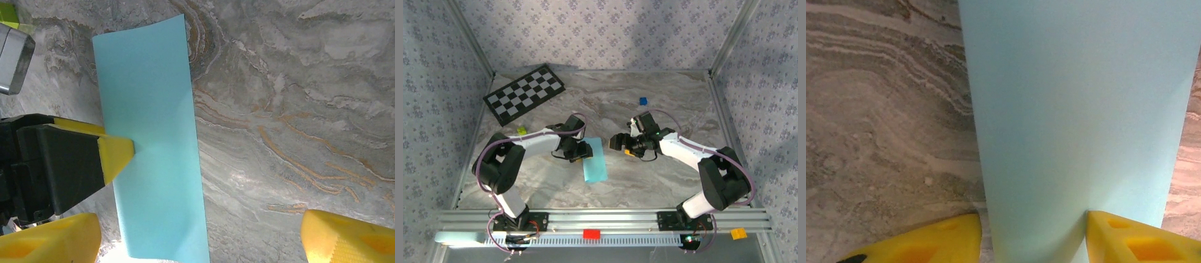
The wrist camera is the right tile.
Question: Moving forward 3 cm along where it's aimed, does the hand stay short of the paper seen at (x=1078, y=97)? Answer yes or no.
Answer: No

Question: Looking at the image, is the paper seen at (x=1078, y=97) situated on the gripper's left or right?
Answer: right

